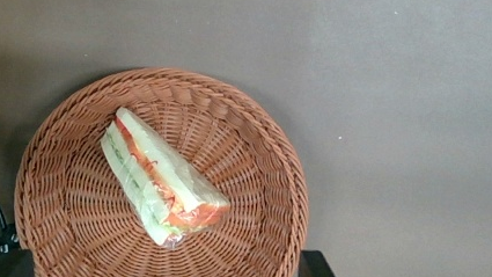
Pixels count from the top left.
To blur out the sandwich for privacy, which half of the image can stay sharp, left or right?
Right.
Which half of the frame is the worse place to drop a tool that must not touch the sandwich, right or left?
Left.
